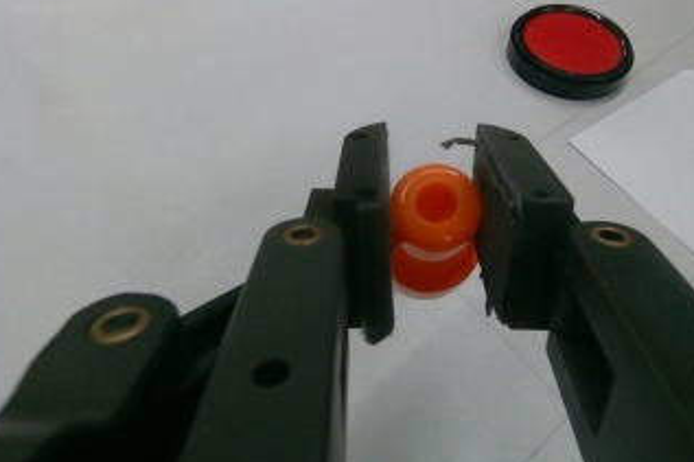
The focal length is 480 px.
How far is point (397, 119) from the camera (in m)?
0.240
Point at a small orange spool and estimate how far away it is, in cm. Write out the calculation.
Position in the image: (434, 204)
Endpoints: (435, 165), (435, 296)
Apparent size = 296 - 165 = 131 px
True size ≈ 3.1 cm
Distance from the camera = focal length × true size / apparent size = 480 × 3.1 / 131 = 11.4 cm
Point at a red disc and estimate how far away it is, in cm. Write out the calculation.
Position in the image: (570, 40)
Endpoints: (524, 42), (620, 42)
Apparent size = 620 - 524 = 96 px
True size ≈ 5.6 cm
Distance from the camera = focal length × true size / apparent size = 480 × 5.6 / 96 = 28.0 cm
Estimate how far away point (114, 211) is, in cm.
20.1
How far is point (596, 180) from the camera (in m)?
0.226
